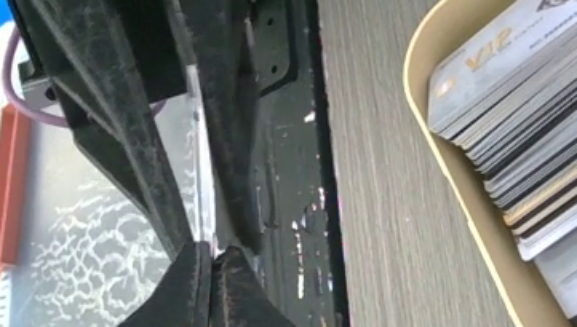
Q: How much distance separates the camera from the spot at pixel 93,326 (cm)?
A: About 59.2 centimetres from the camera.
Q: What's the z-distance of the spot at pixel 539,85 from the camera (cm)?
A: Roughly 30.3 centimetres.
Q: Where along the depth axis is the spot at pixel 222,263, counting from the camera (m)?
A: About 0.127 metres.
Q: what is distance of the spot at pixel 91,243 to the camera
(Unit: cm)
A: 63.0 centimetres.
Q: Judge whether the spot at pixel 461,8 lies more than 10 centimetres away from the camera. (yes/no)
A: Yes.
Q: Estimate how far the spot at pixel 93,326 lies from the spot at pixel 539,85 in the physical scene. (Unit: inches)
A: It's about 17.2 inches.
